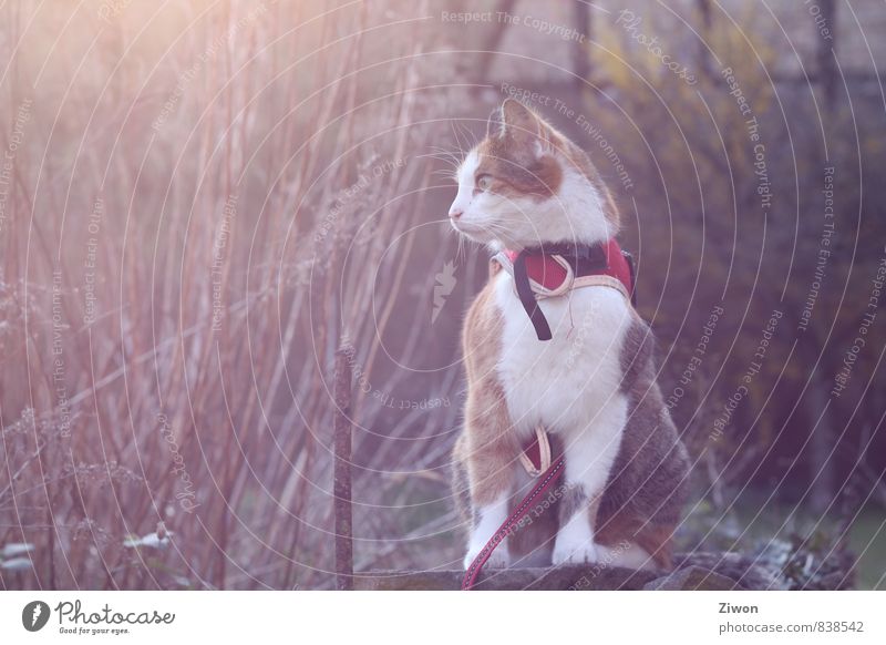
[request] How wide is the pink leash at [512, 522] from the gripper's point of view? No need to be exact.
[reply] ~1 cm.
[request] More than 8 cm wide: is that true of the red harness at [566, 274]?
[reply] Yes.
